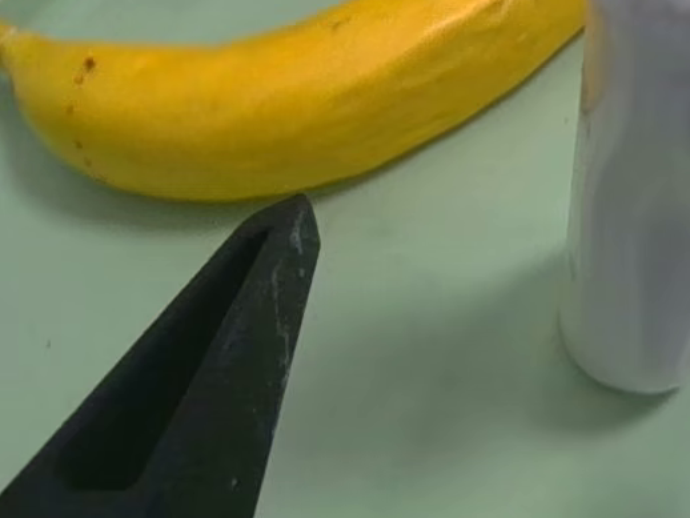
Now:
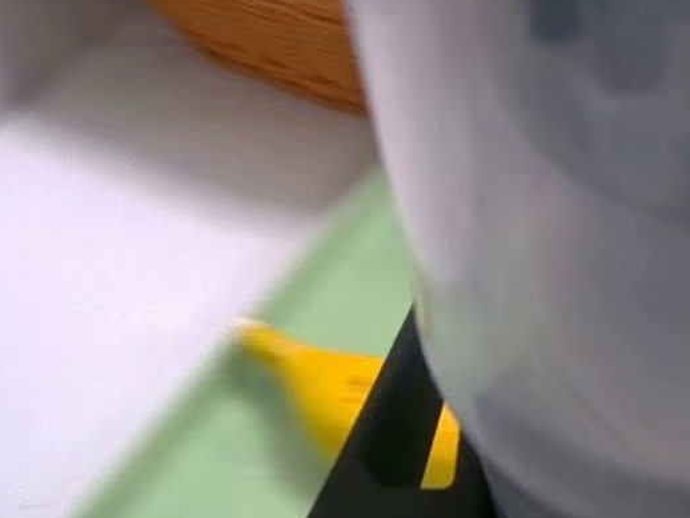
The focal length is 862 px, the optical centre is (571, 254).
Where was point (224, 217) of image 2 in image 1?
out of view
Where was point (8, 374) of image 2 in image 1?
out of view
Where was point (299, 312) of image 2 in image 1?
[36, 7]
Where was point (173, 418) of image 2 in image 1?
out of view
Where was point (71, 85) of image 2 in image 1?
out of view
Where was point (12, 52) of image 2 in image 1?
out of view
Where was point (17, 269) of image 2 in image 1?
out of view
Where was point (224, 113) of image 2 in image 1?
out of view
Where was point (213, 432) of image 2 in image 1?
out of view
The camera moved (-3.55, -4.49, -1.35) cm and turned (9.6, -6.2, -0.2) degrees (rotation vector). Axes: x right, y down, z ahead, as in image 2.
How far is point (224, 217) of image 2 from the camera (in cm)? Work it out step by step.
Match in image 1: out of view, so can't triangulate
Estimated depth ≈ 32.0 cm
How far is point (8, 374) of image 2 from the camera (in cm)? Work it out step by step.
Match in image 1: out of view, so can't triangulate
Estimated depth ≈ 27.8 cm
